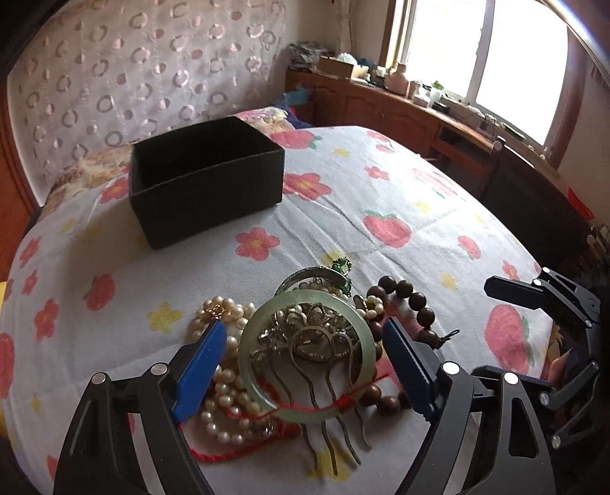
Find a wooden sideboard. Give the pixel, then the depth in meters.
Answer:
(412, 110), 1.043 meters

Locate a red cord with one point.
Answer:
(244,449)

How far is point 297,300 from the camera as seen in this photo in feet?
0.405

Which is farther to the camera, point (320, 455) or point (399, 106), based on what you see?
point (399, 106)

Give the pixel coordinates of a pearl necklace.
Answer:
[225, 380]

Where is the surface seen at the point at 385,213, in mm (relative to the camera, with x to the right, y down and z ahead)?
(84, -48, 231)

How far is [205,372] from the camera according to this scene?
0.263ft

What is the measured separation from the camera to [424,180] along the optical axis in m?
0.298

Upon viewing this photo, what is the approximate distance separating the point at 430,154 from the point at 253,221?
1298 mm

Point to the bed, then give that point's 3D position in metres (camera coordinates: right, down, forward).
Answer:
(381,182), at (0.096, -0.095, 0.272)

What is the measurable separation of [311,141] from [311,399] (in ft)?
1.108

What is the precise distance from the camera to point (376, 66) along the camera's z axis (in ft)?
4.393

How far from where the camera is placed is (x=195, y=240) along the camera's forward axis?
0.181m

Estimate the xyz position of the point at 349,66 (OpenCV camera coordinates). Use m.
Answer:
(0.319, -1.376, 1.226)

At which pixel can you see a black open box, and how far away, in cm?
(206, 182), 15.6 cm

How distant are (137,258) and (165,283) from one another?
0.043 m

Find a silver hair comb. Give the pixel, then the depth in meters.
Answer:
[316, 350], 0.124 meters

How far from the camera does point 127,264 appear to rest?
157mm

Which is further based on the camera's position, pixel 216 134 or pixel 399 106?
pixel 399 106

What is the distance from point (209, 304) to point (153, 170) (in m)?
0.187

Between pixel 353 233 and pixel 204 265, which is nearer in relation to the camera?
pixel 204 265

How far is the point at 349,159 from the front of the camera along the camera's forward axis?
11.97 inches

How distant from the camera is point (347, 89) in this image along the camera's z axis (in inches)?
51.80
